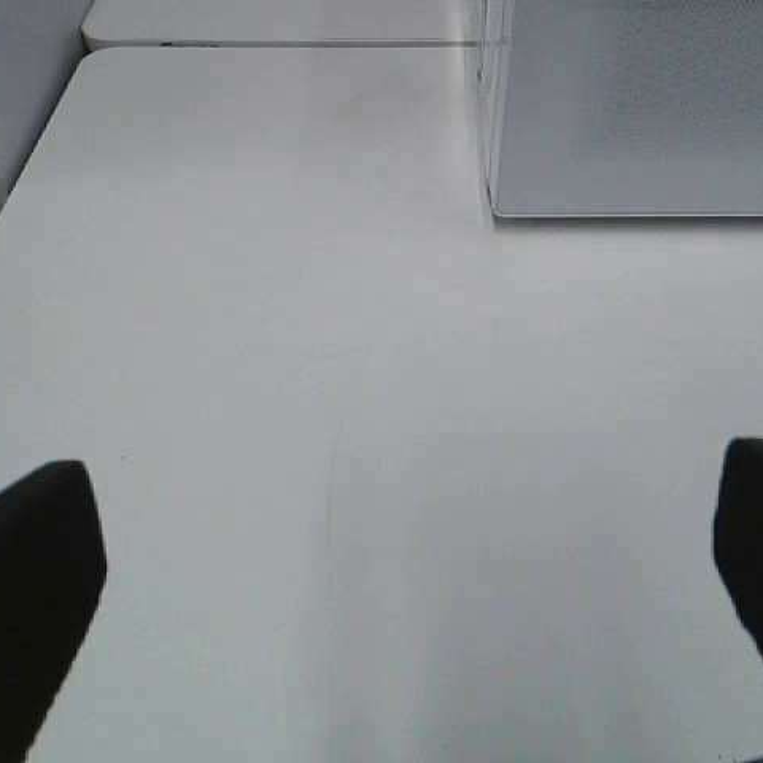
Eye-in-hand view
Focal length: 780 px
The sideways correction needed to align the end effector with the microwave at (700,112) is eighteen centimetres right.
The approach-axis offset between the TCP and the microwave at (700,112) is thirty-eight centimetres.
